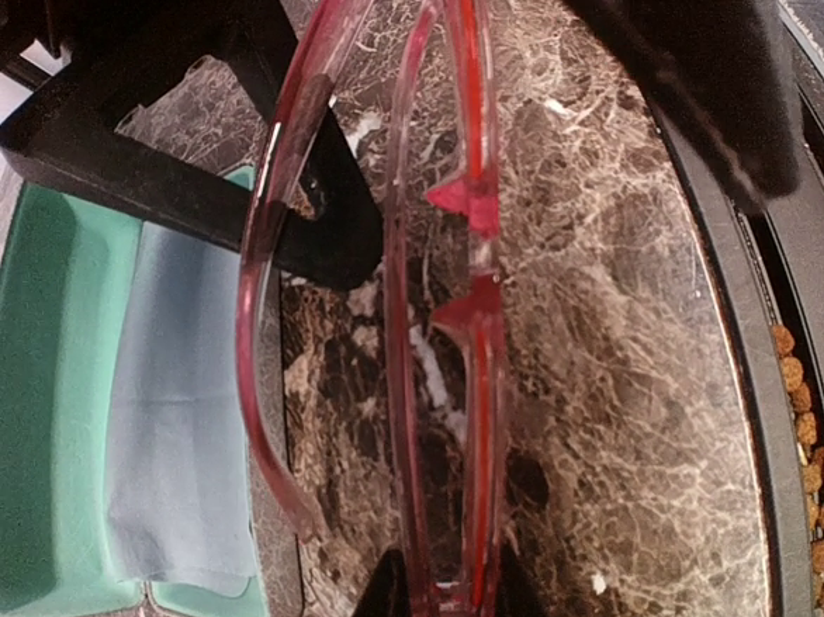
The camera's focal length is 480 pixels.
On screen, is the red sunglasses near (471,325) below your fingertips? Nope.
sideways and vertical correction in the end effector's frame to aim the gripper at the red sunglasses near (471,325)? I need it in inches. 0.2 in right, 1.2 in up.
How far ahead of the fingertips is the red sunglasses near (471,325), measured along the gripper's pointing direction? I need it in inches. 2.1 in.
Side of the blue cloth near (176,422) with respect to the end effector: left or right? Left.
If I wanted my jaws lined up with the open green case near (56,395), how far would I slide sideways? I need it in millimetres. 140 mm left.
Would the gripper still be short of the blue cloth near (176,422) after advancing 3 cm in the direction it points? Yep.
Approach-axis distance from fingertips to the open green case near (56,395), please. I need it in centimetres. 4.7 cm.
